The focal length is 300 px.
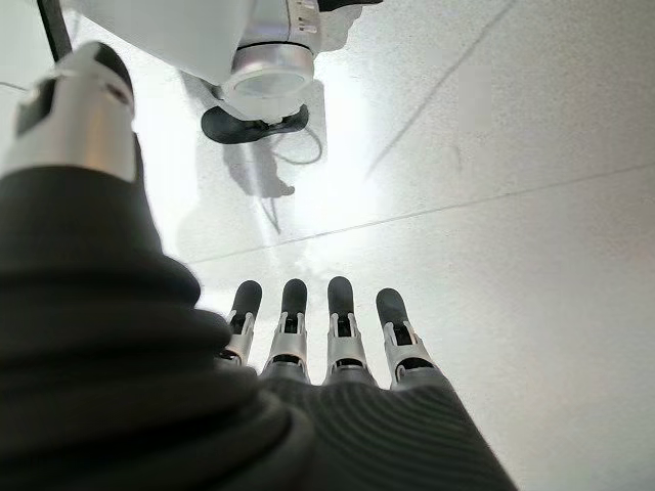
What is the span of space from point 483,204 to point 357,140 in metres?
0.279

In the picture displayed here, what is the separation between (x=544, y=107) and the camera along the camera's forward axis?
0.569m

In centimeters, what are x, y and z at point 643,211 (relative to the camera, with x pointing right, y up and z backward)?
(70.6, 7.8, -61.5)

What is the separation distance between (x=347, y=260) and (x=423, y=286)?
0.168 m

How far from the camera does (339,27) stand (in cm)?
53.1

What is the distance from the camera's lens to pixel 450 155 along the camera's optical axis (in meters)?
0.581

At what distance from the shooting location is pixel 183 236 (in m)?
0.588

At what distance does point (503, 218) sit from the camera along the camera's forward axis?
0.606 metres

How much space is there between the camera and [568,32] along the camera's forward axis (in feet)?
1.788

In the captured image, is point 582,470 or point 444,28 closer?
point 444,28

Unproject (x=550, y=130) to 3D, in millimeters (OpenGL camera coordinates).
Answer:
(472, 226, -578)

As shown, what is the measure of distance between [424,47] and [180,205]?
20.71 inches

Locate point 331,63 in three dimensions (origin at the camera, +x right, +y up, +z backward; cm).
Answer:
(5.2, 32.9, -54.2)

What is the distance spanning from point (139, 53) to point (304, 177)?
35.2 centimetres

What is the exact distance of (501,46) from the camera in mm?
547

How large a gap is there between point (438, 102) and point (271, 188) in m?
0.345

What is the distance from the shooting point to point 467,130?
0.573 m

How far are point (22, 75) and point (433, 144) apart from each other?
620 mm

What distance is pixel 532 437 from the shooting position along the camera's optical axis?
0.702m

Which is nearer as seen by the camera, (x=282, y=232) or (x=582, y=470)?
(x=282, y=232)
